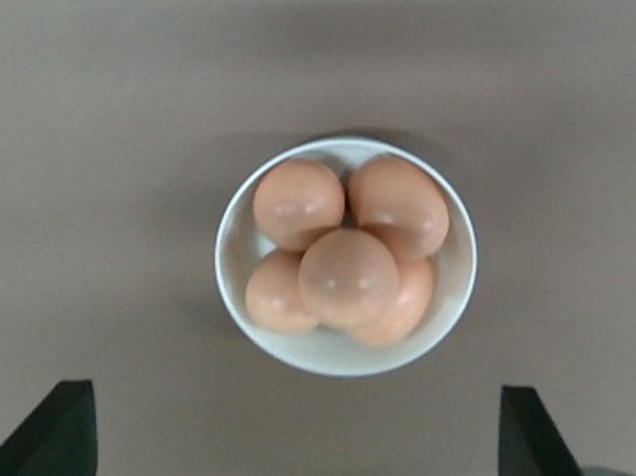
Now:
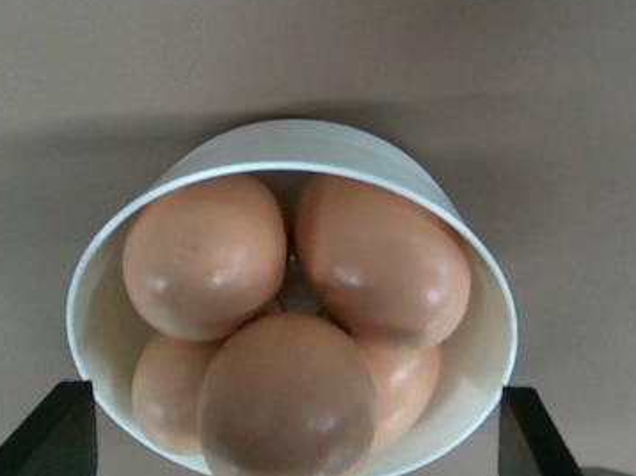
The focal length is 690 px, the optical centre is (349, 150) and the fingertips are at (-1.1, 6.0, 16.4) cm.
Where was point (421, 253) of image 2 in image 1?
[422, 199]
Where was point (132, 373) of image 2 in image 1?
[246, 284]
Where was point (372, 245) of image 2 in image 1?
[395, 196]
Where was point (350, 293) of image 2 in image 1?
[382, 223]
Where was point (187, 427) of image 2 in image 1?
[284, 309]
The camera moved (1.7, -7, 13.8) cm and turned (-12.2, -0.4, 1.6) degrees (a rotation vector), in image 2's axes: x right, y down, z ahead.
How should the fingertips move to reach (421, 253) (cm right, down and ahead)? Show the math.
In image 1: (422, 199)
Lens distortion: small
With the camera's turn undone = (422, 199) rotated by (12.2, 0.4, -1.6) degrees = (427, 49)
Shift in y = 49 − 253 = -204 px
Pixels from centre = 49 − 150 = -101 px
Depth = (focal length × move down − pixels from centre × move ahead) / shift = (690 × (-7) − (-101) × 13.8) / (-204) = (-4830 − (-1393.8)) / (-204) = -3436.2 / (-204) = 16.8 cm
Right of the camera = (x − centre x) × depth / focal length = (421 − 349) × 16.8 / 690 = 1.8 cm
Down from the camera = (y − centre y) × depth / focal length = (253 − 150) × 16.8 / 690 = 2.5 cm
From the fingertips = (right, down, depth) − fingertips = (1.8, 2.5, 16.8) − (-1.1, 6.0, 16.4) = (2.9, -3.5, 0.4) cm
Would the fingertips close on that exact spot? no
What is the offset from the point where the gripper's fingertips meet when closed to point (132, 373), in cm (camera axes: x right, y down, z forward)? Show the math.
In image 1: (246, 284)
Lens distortion: small
With the camera's turn undone = (246, 284) rotated by (12.2, 0.4, -1.6) degrees = (254, 138)
Shift in y = 138 − 373 = -235 px
Pixels from centre = 138 − 150 = -12 px
Depth = (focal length × move down − pixels from centre × move ahead) / shift = (690 × (-7) − (-12) × 13.8) / (-235) = (-4830 − (-165.6)) / (-235) = -4664.4 / (-235) = 19.8 cm
Right of the camera = (x − centre x) × depth / focal length = (132 − 349) × 19.8 / 690 = -6.2 cm
Down from the camera = (y − centre y) × depth / focal length = (373 − 150) × 19.8 / 690 = 6.4 cm
From the fingertips = (right, down, depth) − fingertips = (-6.2, 6.4, 19.8) − (-1.1, 6.0, 16.4) = (-5.1, 0.4, 3.4) cm
Would the fingertips close on that exact spot? no
